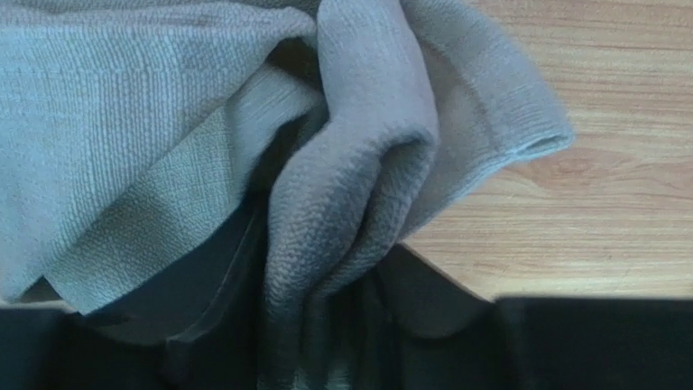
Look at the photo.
The point at (386, 283) and the point at (39, 179) differ in depth, and the closer of them is the point at (386, 283).
Of the point at (450, 63) and the point at (368, 153), the one in front from the camera's view is the point at (368, 153).
The napkin at (142, 117) sits 11.1 cm from the camera.
In this image, the depth of the point at (190, 177) is roughly 13.1 cm.
Between the point at (14, 76) and the point at (604, 156), the one closer to the camera is the point at (14, 76).
